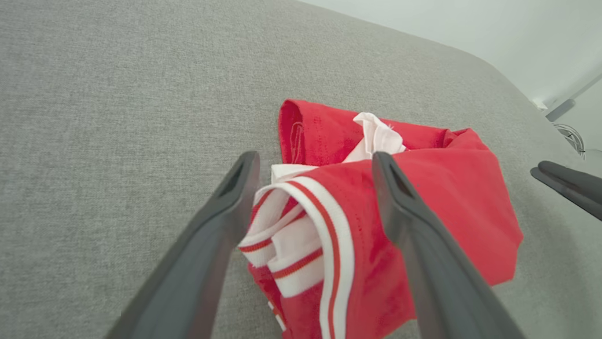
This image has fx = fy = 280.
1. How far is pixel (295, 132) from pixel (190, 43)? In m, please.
0.121m.
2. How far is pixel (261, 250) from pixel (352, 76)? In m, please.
0.222m.
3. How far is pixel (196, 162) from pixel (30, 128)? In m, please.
0.087m.
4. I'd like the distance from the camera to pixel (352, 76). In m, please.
0.294m.
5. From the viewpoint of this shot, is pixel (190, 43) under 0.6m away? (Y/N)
Y.
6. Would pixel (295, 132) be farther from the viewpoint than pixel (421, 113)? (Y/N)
N.
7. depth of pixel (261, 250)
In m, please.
0.134m.
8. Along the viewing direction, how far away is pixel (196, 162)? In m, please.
0.173m.
